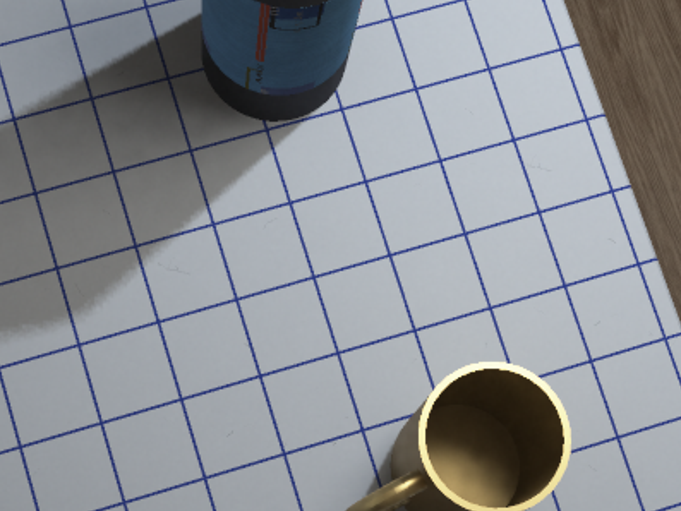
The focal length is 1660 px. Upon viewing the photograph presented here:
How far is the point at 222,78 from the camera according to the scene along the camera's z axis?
2.715 feet

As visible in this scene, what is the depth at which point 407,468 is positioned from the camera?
0.760 metres

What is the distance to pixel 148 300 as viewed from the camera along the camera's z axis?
2.717 feet

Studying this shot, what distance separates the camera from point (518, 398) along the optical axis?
765 millimetres

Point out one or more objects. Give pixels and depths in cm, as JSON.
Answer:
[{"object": "mug", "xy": [474, 451], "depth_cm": 81.9}]

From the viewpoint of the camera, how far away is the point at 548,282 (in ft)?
2.783

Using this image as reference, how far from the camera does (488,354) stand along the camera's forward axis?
2.743 feet

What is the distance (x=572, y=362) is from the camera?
2.752ft

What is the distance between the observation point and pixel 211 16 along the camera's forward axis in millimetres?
770
